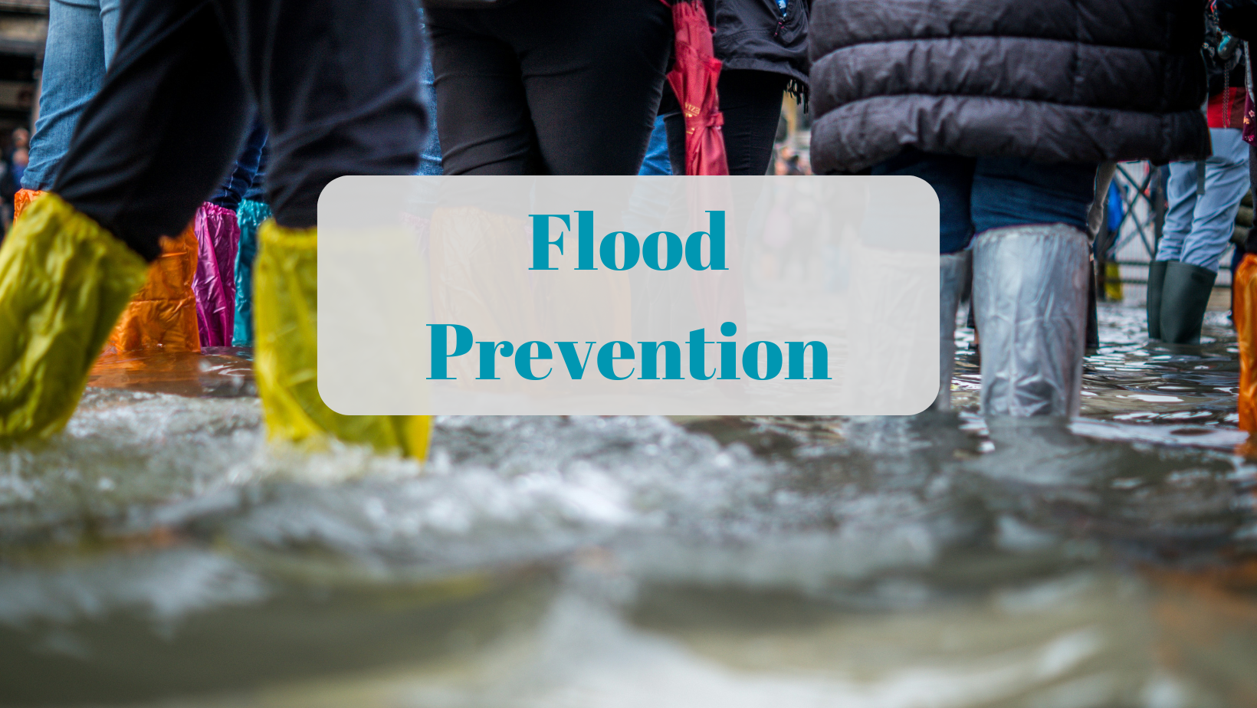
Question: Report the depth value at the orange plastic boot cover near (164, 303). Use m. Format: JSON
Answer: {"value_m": 3.0}

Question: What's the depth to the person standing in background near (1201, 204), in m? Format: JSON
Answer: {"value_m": 3.9}

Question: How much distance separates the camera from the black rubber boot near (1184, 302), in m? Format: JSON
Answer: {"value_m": 3.8}

